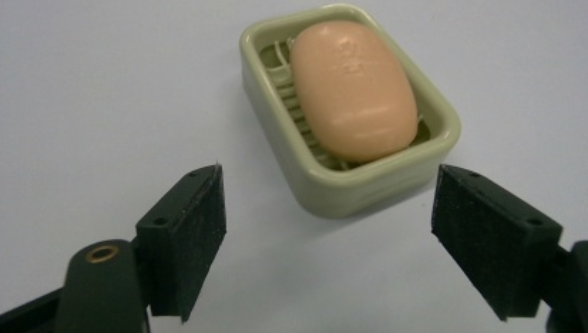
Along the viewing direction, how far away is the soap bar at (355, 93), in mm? 146
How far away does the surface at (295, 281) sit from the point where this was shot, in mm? 141
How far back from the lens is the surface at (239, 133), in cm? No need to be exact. 18
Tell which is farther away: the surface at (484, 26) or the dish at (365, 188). surface at (484, 26)
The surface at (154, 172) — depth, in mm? 169
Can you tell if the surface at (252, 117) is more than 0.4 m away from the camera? nope
